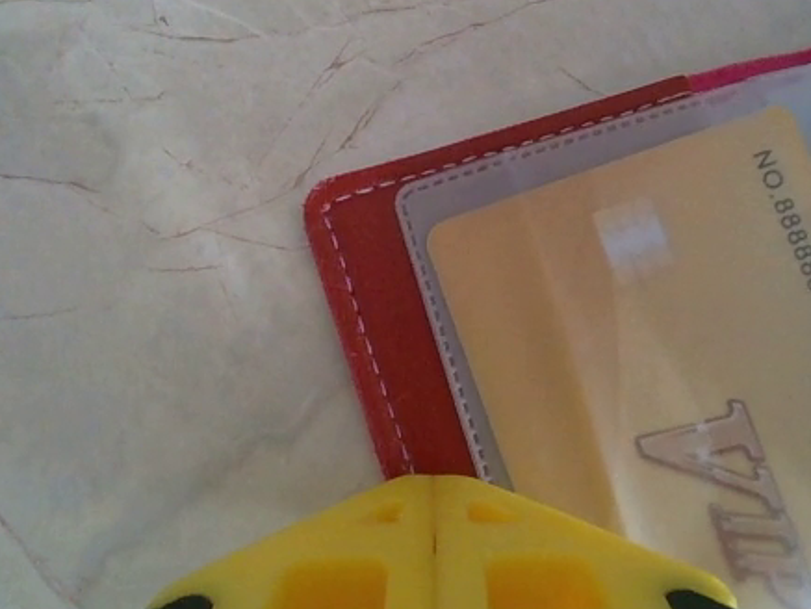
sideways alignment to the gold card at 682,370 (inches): right by 1.3
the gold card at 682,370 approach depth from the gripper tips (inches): 0.5
